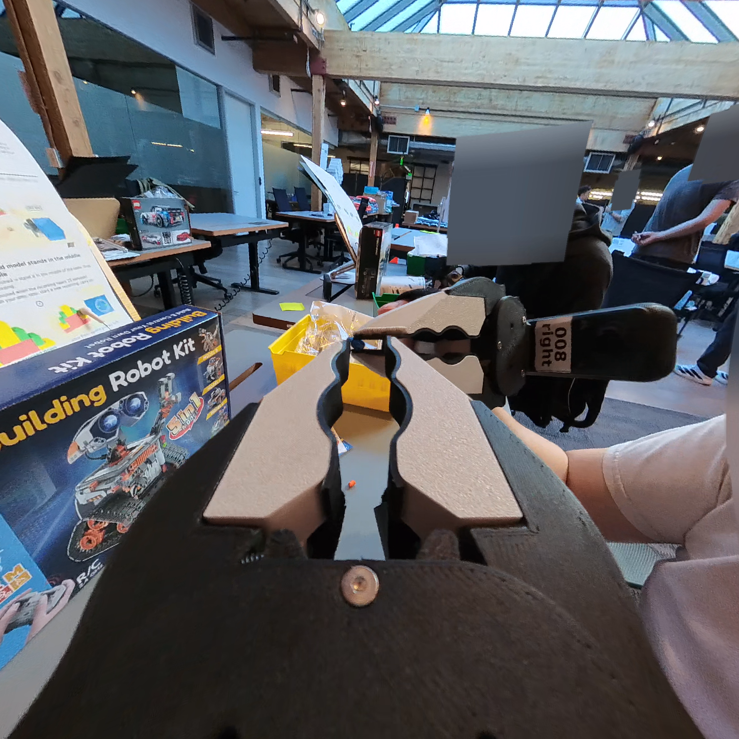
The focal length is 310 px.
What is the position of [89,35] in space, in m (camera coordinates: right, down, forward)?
(-3.002, -3.574, 3.319)

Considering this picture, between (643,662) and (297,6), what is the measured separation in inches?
272.58

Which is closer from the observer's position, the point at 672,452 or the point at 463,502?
the point at 463,502

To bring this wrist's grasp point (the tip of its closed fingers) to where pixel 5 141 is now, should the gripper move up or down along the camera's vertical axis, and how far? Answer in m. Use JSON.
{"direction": "up", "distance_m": 0.238}

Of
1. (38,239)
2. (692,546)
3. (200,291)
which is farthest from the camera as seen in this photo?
(200,291)

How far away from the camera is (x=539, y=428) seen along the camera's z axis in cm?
168.5

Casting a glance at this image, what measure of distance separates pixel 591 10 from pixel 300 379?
26.311 ft

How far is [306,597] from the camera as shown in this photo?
4.9 cm

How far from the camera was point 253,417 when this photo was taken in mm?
90

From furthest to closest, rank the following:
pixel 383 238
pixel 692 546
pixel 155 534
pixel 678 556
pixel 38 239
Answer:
1. pixel 383 238
2. pixel 38 239
3. pixel 678 556
4. pixel 692 546
5. pixel 155 534

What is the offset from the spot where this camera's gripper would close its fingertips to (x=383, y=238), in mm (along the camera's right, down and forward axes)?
(51, -469, 995)

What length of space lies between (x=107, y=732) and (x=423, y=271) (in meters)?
1.762

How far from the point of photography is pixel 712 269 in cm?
396.0

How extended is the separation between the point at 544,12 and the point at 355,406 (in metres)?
7.720

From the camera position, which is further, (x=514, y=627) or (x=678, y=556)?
(x=678, y=556)

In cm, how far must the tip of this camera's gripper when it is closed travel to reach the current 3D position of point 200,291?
357.9

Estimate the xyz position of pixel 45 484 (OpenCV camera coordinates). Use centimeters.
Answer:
(-26.7, 9.5, 25.6)

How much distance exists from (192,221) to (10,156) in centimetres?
259.6

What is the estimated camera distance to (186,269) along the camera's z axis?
81.86 inches

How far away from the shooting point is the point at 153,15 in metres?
3.818

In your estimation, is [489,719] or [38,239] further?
[38,239]

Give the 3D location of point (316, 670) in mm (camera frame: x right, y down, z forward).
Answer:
(-7, 41, 42)

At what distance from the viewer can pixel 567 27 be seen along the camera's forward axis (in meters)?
4.949

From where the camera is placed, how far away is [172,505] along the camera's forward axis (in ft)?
0.218

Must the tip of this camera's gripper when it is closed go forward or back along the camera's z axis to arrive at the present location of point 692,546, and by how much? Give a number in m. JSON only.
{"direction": "forward", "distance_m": 0.139}

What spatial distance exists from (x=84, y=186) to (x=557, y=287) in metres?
1.946

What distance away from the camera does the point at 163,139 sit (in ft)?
14.321
